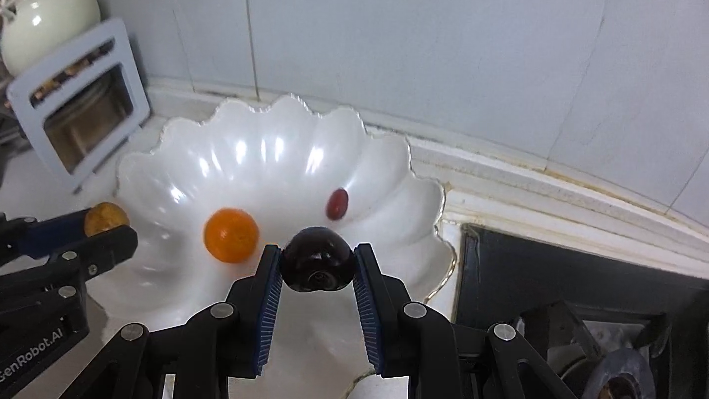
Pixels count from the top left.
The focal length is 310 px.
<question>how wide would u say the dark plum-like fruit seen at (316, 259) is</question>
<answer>2.8 centimetres</answer>
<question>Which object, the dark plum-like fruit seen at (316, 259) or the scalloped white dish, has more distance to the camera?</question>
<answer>the scalloped white dish</answer>
